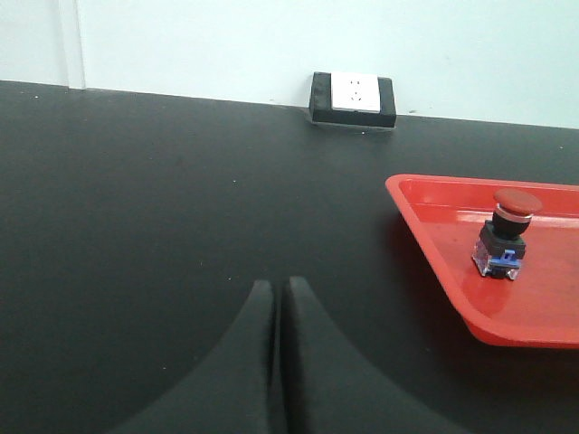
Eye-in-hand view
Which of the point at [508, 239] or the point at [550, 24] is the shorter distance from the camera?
the point at [508, 239]
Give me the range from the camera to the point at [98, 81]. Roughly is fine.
83 cm
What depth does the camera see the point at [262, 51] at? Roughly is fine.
81 cm
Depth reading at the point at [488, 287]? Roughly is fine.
39 cm
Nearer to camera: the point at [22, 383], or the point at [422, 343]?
the point at [22, 383]
